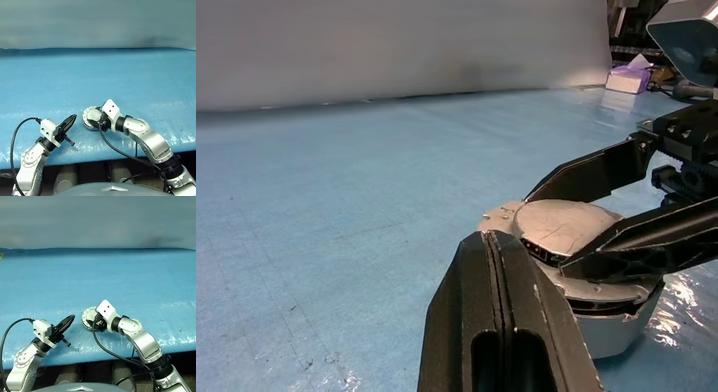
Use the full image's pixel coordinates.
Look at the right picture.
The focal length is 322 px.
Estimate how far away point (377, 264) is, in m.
0.198
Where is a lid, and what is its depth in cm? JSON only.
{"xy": [562, 225], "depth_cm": 14.6}
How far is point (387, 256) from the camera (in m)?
0.206
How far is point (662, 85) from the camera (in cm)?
93.3
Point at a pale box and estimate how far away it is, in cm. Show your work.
Pixel: (628, 79)
Endpoints: (612, 69), (649, 77)
Apparent span = √((649 − 612)² + (77 − 69)²) = 38 px
Actual span ≈ 10.7 cm
Distance from the camera = focal length × actual span / apparent span = 322 × 10.7 / 38 = 90.7 cm
